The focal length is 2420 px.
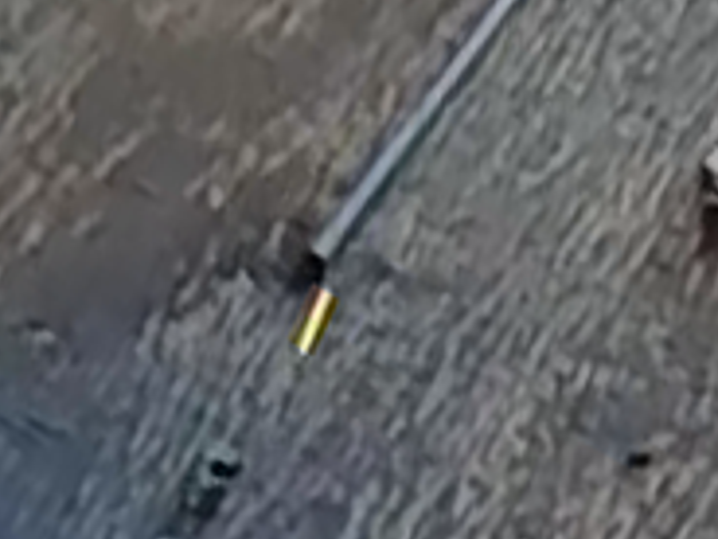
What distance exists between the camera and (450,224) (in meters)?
1.080

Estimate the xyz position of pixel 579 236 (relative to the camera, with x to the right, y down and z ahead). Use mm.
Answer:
(97, -15, 1064)

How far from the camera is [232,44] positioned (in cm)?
120.7

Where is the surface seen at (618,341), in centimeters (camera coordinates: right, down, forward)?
(10.8, 3.0, 101.1)

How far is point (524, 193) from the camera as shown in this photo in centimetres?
109.6

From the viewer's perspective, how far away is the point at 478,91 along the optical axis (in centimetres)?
114.9

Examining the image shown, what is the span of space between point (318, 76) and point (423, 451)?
26.2 cm

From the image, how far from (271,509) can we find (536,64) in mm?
299

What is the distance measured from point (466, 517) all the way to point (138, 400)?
167 millimetres

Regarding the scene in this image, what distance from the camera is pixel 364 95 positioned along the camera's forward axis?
1.157m

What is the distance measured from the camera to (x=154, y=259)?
1.103 m

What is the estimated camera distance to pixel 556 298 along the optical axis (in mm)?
1033

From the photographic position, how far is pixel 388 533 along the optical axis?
951 millimetres

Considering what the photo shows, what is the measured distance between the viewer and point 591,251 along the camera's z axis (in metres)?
1.054

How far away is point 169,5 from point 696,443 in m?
0.409

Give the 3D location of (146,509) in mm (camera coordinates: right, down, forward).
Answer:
(-85, 97, 986)
